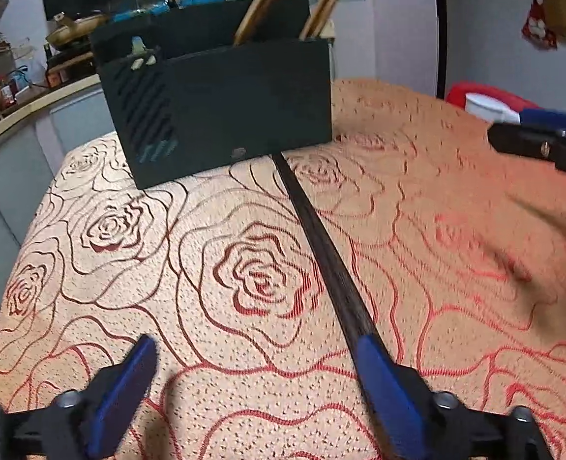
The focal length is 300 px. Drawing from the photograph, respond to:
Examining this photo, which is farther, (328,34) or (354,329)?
(328,34)

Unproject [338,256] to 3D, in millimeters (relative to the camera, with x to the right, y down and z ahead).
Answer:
(33, 15, 176)

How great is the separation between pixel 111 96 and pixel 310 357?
0.25m

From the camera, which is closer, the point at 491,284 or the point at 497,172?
the point at 491,284

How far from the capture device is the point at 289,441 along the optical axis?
0.10 metres

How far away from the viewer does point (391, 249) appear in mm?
182

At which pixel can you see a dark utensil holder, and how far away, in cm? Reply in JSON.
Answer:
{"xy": [217, 106], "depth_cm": 25.2}

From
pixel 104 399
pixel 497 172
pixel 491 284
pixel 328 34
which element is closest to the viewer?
pixel 104 399

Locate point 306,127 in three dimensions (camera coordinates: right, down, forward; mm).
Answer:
(25, -105, 297)

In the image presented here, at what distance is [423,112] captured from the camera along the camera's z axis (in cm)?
41.5

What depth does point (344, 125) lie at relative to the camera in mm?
359

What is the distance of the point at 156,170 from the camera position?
0.869ft

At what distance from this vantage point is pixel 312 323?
0.471 ft

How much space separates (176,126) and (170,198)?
66 millimetres

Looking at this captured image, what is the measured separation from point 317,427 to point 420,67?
1202mm

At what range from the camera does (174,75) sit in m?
0.22

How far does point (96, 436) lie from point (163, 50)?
0.30 meters

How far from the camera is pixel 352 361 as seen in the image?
12.5 cm
